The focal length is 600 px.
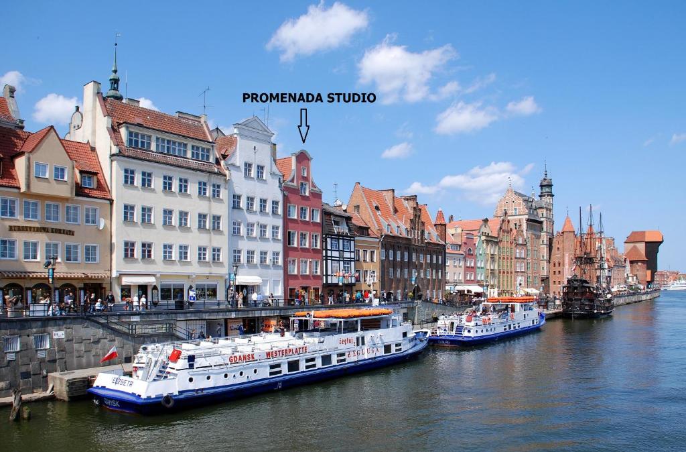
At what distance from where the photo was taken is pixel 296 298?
62.9 m

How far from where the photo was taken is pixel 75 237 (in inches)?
1800

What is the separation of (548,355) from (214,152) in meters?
38.5

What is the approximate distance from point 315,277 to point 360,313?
1816cm

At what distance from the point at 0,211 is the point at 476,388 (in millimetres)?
35782

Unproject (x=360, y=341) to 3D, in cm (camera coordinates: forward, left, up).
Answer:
(5006, -142, -964)

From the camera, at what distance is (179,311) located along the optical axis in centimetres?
4691

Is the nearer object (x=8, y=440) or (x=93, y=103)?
(x=8, y=440)

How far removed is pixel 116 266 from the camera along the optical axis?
157 feet

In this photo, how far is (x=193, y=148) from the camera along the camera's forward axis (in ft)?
182

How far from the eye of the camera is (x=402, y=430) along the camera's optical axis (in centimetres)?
3225

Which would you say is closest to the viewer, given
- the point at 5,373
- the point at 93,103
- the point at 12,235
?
the point at 5,373

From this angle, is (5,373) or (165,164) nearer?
(5,373)

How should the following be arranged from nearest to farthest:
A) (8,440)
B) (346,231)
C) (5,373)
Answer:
(8,440) < (5,373) < (346,231)

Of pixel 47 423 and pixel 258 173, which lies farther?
pixel 258 173

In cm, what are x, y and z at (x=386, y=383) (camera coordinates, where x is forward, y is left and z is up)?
(4459, -326, -1172)

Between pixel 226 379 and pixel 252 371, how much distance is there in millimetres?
2370

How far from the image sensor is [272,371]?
4128 cm

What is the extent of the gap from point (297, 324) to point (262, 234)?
1403 centimetres

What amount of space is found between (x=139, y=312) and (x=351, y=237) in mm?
34906

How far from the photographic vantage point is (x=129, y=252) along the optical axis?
161 feet

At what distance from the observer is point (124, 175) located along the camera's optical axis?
1943 inches

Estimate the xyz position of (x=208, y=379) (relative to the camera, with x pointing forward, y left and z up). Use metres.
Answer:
(36.91, 8.26, -9.41)
